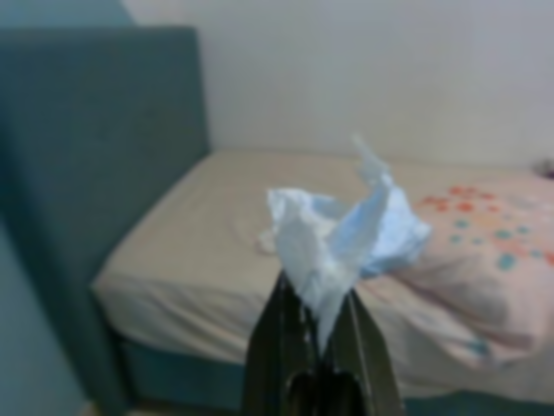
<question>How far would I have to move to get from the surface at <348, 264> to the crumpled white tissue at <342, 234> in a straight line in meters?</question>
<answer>Around 0.008 metres</answer>
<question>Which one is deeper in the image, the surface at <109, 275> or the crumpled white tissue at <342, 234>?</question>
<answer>The surface at <109, 275></answer>
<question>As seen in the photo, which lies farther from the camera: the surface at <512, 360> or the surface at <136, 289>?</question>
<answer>The surface at <136, 289></answer>
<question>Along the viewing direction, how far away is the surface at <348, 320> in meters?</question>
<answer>Around 0.075 metres</answer>
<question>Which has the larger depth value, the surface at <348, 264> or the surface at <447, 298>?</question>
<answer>The surface at <447, 298></answer>
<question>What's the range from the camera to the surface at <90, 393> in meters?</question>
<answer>Around 0.888 metres</answer>
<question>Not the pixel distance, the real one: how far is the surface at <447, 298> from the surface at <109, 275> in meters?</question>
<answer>Around 0.677 metres</answer>
